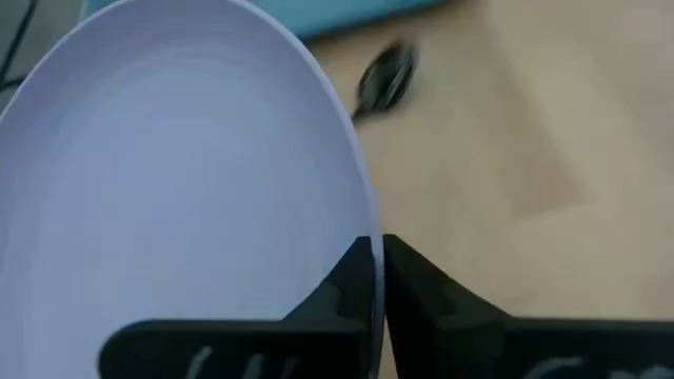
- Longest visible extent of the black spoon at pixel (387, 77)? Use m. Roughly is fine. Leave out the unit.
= 0.06
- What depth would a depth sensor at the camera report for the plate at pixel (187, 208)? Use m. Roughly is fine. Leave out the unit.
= 0.16
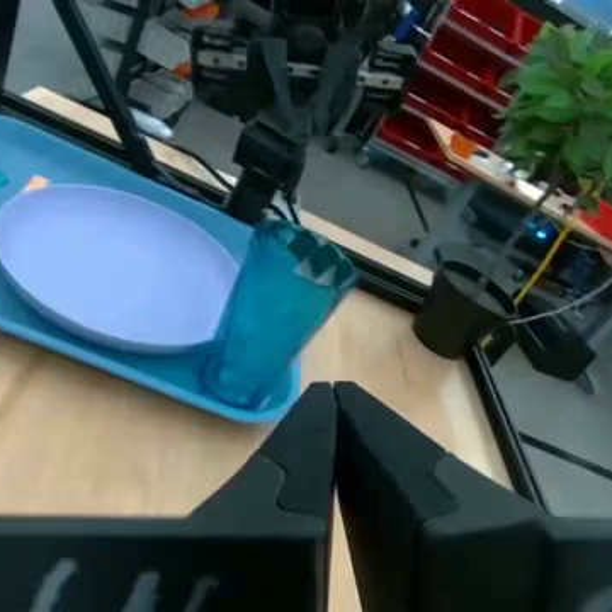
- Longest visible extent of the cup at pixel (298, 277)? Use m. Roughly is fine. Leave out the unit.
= 0.16
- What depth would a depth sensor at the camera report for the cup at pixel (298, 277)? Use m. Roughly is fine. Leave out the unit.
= 0.40
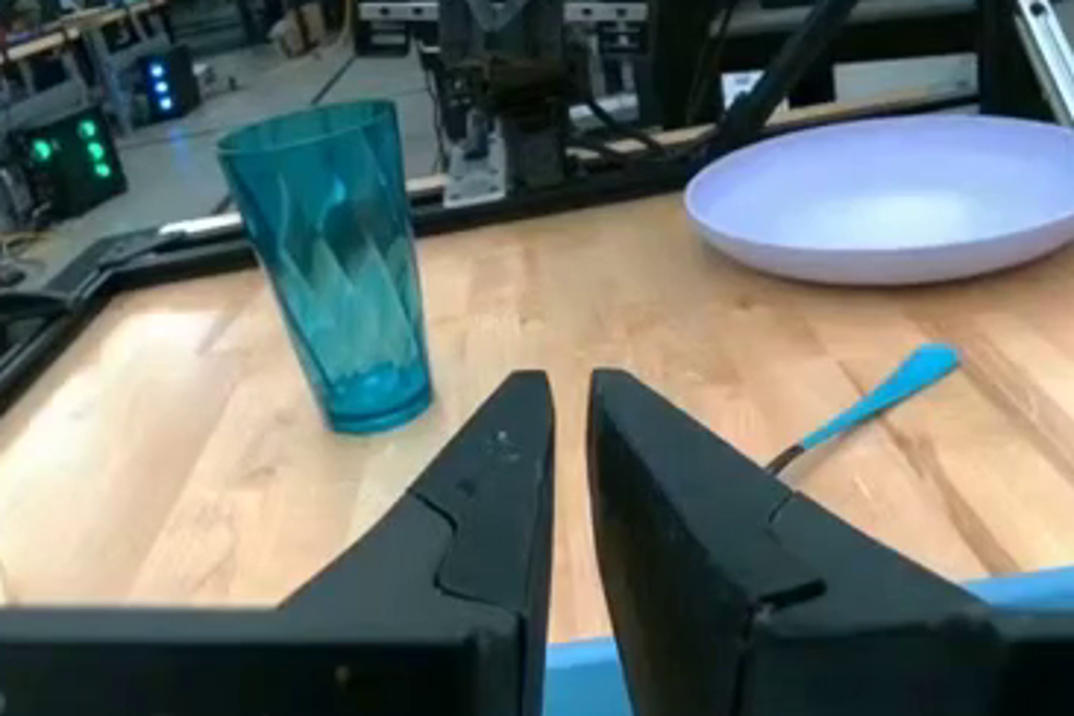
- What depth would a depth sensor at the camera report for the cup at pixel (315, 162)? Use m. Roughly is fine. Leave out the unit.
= 0.44
